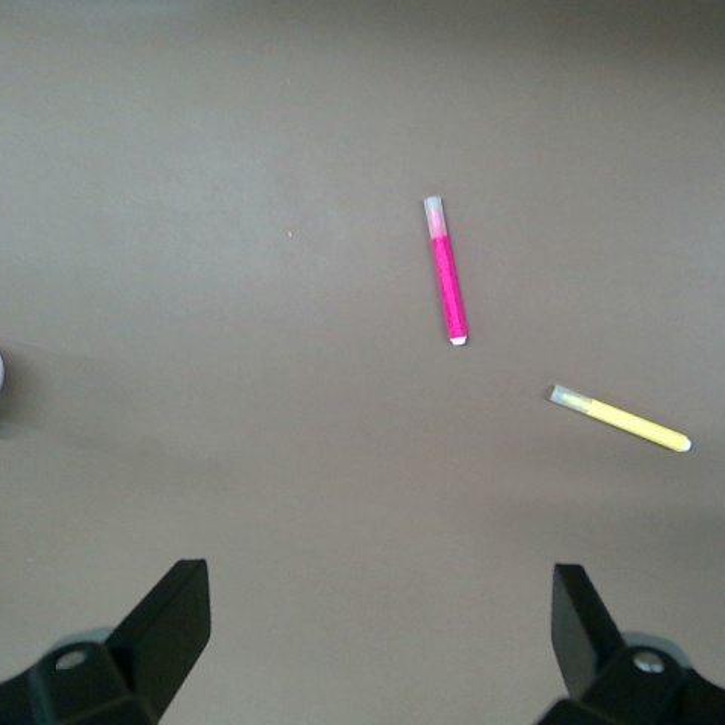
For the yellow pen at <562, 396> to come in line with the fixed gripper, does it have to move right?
No
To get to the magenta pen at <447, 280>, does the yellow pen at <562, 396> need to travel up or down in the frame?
Up
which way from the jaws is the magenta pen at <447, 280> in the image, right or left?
Right
